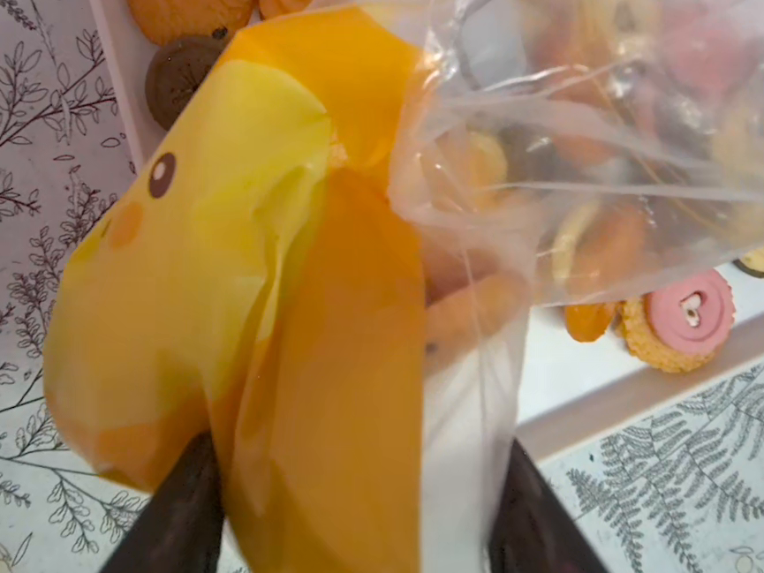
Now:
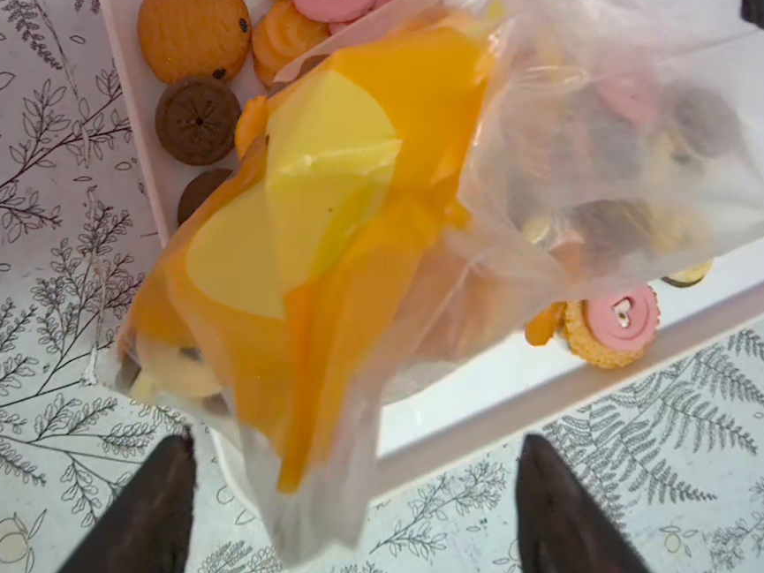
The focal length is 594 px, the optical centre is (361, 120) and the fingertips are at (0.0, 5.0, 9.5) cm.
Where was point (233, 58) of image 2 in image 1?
[236, 15]
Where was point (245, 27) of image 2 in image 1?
out of view
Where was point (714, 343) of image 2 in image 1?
out of view
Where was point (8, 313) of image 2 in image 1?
out of view
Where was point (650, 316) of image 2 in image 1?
[724, 314]
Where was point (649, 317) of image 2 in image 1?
[723, 315]
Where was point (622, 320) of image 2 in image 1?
[691, 318]
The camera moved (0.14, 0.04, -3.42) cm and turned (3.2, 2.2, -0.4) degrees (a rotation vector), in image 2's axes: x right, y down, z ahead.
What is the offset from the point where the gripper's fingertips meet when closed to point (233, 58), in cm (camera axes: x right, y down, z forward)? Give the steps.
Same point in image 1: (236, 15)
Lens distortion: small
Corrected for the turn = (236, 15) rotated by (-3.2, -2.2, 0.4) degrees = (214, 47)
Parallax in x = 214 - 233 = -19 px
Pixels from centre = 214 - 361 = -147 px
Depth = (focal length * move right - pixels from centre * move ahead) / parallax = (594 * 0.14 - (-147) * (-3.42)) / (-19) = (83.16 - 502.74) / (-19) = -419.58 / (-19) = 22.1 cm
Right of the camera: about -4.7 cm
Down from the camera: about -2.1 cm
Offset = (right, down, depth) - fingertips = (-4.7, -2.1, 22.1) - (0.0, 5.0, 9.5) = (-4.7, -7.1, 12.6) cm
Between the fingers? no
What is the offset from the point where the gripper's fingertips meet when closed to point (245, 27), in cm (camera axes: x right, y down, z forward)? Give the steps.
Same point in image 1: out of view, so can't triangulate
Estimated depth: about 22.3 cm
Right of the camera: about -4.3 cm
Down from the camera: about -3.3 cm
Offset = (right, down, depth) - fingertips = (-4.3, -3.3, 22.3) - (0.0, 5.0, 9.5) = (-4.3, -8.3, 12.8) cm
Between the fingers? no
